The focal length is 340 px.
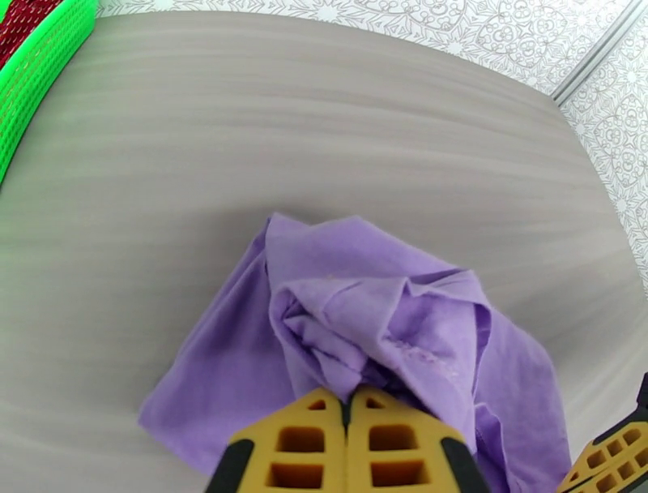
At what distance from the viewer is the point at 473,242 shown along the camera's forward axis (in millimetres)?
318

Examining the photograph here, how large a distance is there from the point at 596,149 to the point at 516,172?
385mm

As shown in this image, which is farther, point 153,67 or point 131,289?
point 153,67

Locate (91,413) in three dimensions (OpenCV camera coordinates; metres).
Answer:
(-0.147, 0.104, 0.141)

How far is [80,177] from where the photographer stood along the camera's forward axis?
205 mm

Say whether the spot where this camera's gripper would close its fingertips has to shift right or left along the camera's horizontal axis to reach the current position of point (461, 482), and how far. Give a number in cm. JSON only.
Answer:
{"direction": "right", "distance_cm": 2.0}

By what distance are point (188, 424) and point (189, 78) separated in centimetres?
30.7

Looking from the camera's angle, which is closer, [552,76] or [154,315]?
[154,315]

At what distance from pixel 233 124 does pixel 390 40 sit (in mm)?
325

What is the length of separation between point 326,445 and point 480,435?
0.698 feet

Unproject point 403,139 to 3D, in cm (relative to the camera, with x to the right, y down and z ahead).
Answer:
(7.6, -11.0, 35.5)

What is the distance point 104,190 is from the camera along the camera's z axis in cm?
20.9

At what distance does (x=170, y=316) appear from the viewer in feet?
0.628

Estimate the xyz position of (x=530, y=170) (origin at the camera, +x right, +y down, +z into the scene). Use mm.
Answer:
(301, -107, 446)

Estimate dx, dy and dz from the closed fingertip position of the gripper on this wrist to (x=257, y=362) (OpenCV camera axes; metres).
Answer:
(-0.048, 0.025, 0.103)

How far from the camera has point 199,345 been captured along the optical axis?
18.2cm

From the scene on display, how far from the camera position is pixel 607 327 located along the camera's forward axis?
0.361m

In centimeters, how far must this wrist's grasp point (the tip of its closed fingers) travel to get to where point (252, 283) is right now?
13.4

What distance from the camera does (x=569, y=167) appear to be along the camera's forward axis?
52.7 centimetres

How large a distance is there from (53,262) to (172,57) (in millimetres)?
253

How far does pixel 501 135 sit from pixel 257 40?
1.239 ft

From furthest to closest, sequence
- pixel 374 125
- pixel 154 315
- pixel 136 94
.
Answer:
pixel 374 125 > pixel 136 94 > pixel 154 315

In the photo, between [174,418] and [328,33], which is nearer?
[174,418]

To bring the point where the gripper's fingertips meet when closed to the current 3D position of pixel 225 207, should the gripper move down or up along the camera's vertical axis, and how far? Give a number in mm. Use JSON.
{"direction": "up", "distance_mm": 72}

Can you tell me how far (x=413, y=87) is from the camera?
42.2 cm

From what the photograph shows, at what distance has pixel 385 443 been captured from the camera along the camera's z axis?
0.230 feet

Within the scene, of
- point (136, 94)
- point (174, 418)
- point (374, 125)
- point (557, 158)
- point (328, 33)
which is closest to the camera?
point (174, 418)
